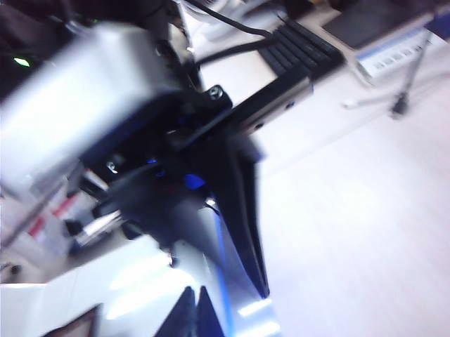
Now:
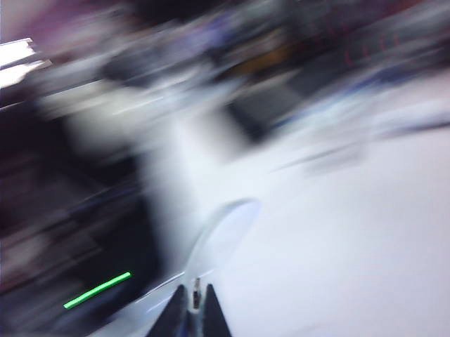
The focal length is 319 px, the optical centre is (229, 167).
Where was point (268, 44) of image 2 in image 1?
out of view
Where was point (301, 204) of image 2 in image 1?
[378, 146]
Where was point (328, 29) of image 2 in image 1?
out of view
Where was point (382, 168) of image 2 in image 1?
out of view
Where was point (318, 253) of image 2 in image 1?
[390, 200]
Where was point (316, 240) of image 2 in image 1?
[390, 186]
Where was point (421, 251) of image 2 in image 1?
out of view
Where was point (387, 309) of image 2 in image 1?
out of view
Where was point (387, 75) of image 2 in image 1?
out of view
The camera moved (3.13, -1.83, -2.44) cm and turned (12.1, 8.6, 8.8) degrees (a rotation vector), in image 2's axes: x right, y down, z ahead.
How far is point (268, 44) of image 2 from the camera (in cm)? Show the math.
In image 1: out of view, so can't triangulate
Estimated depth ~ 97.6 cm
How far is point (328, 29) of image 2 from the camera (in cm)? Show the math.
In image 1: out of view, so can't triangulate
Estimated depth ~ 79.8 cm
